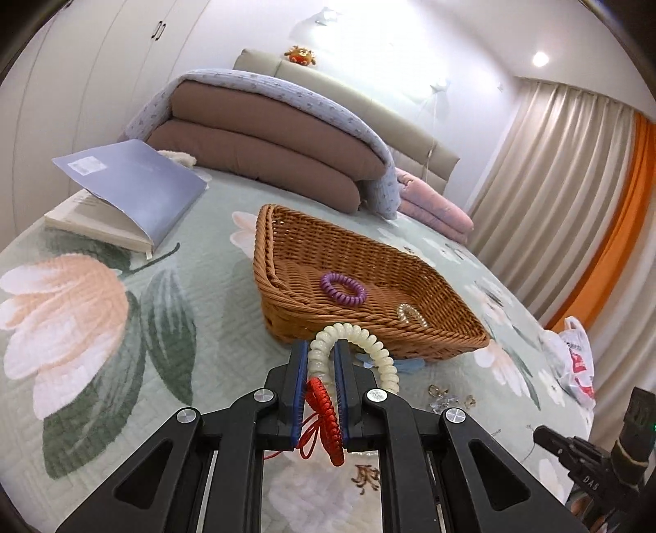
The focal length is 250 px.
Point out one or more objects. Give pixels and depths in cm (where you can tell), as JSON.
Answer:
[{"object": "cream spiral bracelet", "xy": [369, 348]}, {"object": "wicker basket", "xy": [287, 310], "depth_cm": 15.9}, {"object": "open book", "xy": [122, 200], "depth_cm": 20.1}, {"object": "plastic bag", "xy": [575, 361]}, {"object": "red braided cord bracelet", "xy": [326, 414]}, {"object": "clear ring", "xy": [409, 315]}]

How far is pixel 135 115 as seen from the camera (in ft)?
1.396

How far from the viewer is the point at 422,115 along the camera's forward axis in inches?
65.57

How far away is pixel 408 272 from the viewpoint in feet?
1.278

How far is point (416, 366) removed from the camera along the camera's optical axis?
0.797ft

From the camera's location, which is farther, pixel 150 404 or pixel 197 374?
pixel 197 374

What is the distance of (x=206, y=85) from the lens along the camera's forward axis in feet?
1.399

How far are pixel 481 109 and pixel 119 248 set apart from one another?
2.739 m

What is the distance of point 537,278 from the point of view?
53.80 inches

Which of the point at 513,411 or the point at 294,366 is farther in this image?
the point at 513,411

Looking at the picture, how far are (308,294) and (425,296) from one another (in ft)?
0.686

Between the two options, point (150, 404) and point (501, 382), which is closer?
point (150, 404)

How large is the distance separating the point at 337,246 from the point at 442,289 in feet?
0.575

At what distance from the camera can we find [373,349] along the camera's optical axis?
0.442 feet

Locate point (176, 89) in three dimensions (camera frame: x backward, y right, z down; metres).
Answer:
(-0.402, -0.352, -0.461)

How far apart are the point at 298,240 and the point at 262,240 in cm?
11.3

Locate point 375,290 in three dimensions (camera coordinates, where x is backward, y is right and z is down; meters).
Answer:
(-0.348, 0.073, 0.014)

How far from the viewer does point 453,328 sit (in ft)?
1.021
